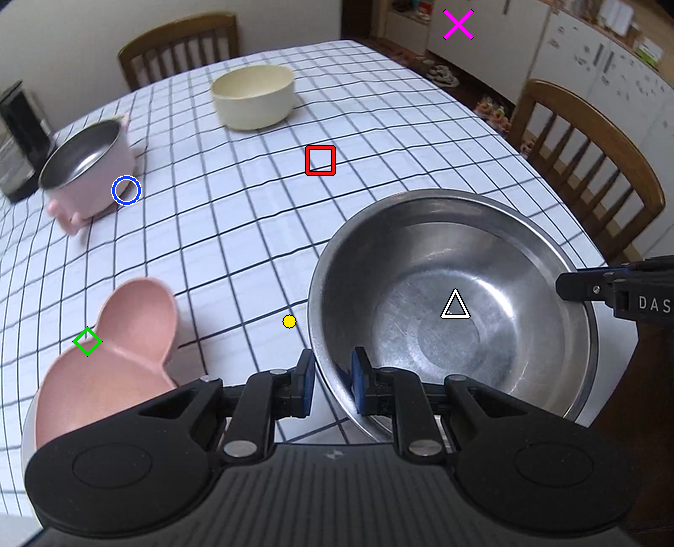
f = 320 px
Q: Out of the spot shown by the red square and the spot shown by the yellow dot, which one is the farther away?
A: That would be the spot shown by the red square.
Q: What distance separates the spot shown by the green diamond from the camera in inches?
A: Maybe 6.4 inches.
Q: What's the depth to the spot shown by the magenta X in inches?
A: Somewhere near 61.4 inches.
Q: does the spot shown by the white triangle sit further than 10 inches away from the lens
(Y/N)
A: N.
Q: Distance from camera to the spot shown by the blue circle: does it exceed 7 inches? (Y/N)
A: Y.
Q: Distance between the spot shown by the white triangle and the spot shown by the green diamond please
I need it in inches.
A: It comes to 10.1 inches.
